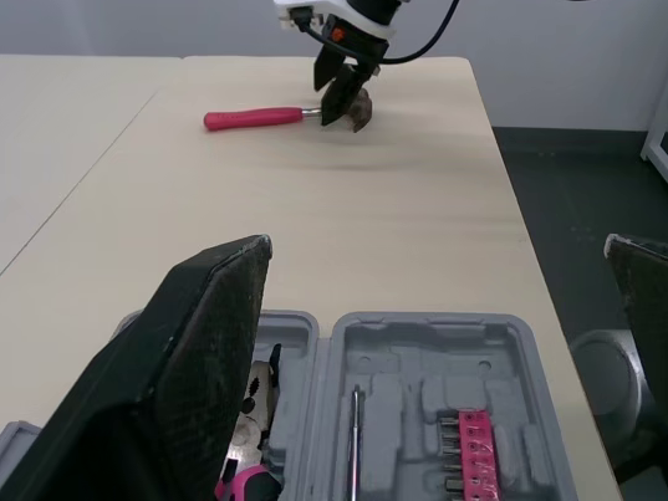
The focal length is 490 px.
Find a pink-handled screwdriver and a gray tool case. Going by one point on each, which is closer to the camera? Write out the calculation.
Pink-handled screwdriver: pixel (268, 116), depth ≈ 51.6 cm
Gray tool case: pixel (423, 367), depth ≈ 28.6 cm
Depths: 28.6 < 51.6
Closer: gray tool case
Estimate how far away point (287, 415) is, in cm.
24.5
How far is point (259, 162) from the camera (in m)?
0.462
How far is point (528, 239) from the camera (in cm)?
38.8
